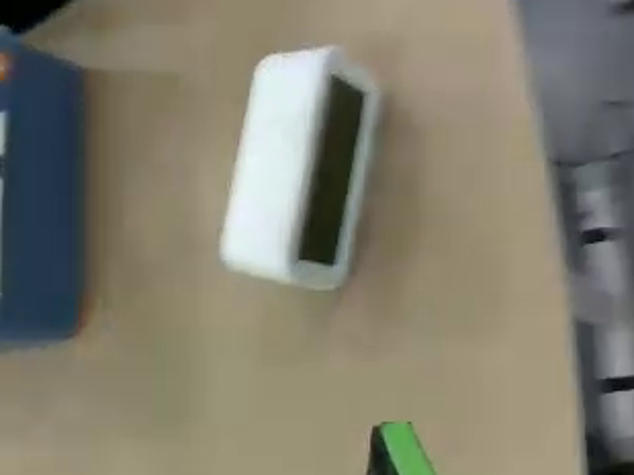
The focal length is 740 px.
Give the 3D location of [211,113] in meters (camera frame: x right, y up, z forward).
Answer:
(-0.079, 0.094, 0.554)

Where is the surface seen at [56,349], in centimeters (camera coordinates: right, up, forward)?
(-22.9, -9.9, 62.0)

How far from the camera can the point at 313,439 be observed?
1.511ft

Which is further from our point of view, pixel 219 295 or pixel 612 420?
pixel 612 420

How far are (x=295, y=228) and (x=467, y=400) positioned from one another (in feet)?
0.451

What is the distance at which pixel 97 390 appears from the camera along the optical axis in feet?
1.909

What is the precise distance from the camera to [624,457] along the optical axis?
1118 millimetres

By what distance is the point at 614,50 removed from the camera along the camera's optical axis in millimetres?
1217

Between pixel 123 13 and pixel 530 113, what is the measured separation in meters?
0.399

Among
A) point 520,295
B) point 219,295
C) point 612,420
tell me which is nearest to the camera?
point 520,295

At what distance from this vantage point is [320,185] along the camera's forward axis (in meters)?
0.420

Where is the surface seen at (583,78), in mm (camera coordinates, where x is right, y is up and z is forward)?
(481, 279, 1247)

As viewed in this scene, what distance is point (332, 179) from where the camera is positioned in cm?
42.9

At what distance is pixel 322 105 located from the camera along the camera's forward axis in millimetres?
411

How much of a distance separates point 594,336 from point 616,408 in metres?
0.126

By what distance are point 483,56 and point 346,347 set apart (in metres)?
0.196

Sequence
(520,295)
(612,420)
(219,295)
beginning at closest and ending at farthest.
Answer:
(520,295), (219,295), (612,420)

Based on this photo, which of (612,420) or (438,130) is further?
(612,420)

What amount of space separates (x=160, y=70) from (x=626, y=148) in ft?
2.915

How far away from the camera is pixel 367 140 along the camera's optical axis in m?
0.456

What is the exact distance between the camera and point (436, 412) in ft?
1.373

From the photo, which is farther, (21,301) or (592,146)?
(592,146)

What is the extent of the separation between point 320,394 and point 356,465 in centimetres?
5.2
